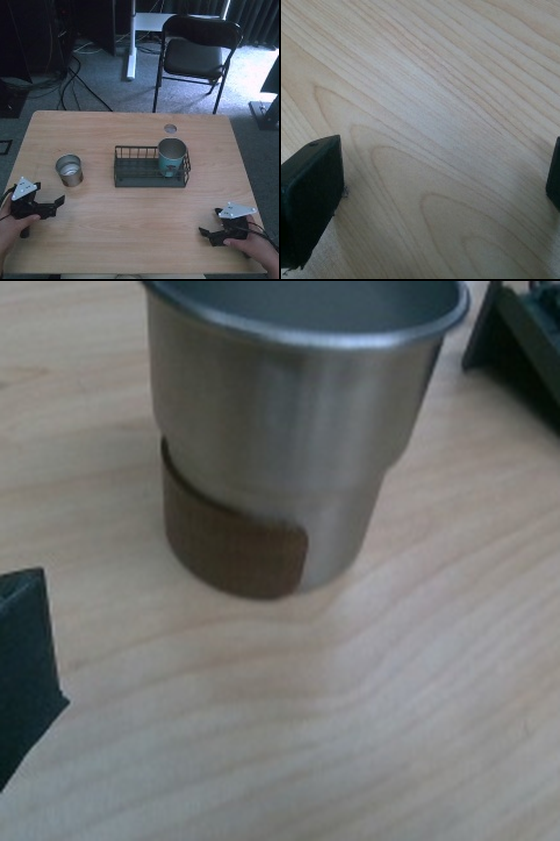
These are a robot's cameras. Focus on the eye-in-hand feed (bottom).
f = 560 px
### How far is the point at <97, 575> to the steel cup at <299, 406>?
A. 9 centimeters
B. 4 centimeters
A

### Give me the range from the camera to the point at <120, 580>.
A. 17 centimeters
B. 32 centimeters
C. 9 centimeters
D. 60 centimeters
A

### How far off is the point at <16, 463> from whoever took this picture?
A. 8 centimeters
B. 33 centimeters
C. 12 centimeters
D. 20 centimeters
D

